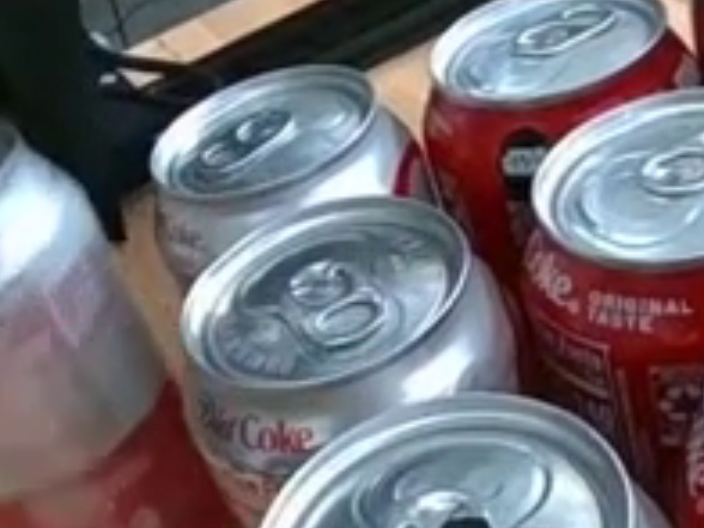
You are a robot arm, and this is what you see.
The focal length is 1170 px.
<question>The spot at (x=217, y=62) and the spot at (x=644, y=16): which of them is farther from the lens?</question>
<answer>the spot at (x=217, y=62)</answer>
<question>Is the camera more than 0.5 meters away from the spot at (x=145, y=371)? (yes/no)</question>
<answer>no</answer>
<question>Next, the distance between the spot at (x=450, y=181) and the spot at (x=145, y=371). I need it in m.</question>
<answer>around 0.090 meters</answer>
<question>Using depth, how far is the spot at (x=217, y=62) from the spot at (x=260, y=493)? I need it in m.</question>
<answer>around 0.528 meters</answer>
<question>Could you figure out which of the spot at (x=648, y=486) and the spot at (x=583, y=109) is farther away?</question>
<answer>the spot at (x=583, y=109)</answer>
